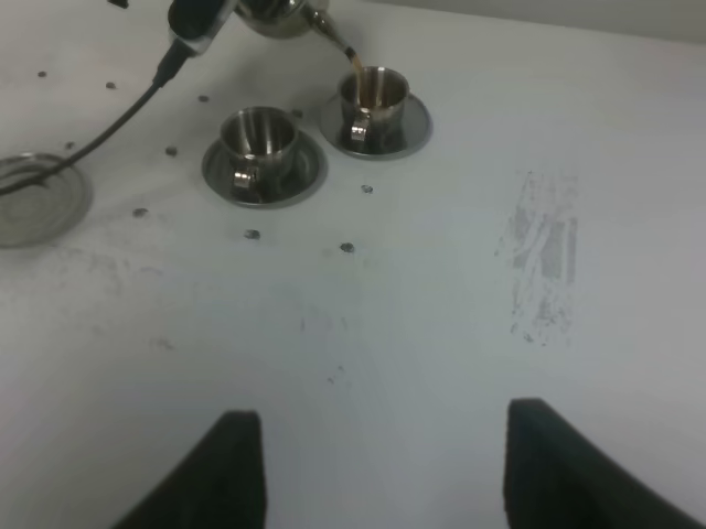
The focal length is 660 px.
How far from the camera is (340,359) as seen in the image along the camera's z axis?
41.3 cm

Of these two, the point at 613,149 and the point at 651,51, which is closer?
the point at 613,149

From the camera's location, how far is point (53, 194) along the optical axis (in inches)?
19.66

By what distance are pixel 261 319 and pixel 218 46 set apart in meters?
0.330

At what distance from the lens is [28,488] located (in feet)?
1.179

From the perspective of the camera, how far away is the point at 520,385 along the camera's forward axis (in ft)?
1.319

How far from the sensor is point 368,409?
1.281ft

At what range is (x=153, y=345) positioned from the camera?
0.419m

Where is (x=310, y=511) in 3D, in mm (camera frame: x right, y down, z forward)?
(-21, 128, 352)

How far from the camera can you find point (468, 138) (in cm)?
55.5

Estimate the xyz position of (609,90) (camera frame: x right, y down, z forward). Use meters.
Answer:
(0.231, -0.159, 0.599)

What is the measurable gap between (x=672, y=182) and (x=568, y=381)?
8.41 inches

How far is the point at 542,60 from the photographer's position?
0.633 m

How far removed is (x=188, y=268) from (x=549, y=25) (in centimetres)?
45.2

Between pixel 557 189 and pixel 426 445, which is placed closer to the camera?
pixel 426 445

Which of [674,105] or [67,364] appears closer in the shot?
[67,364]

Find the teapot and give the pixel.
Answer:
(277, 14)

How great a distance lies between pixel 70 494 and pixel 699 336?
0.384m
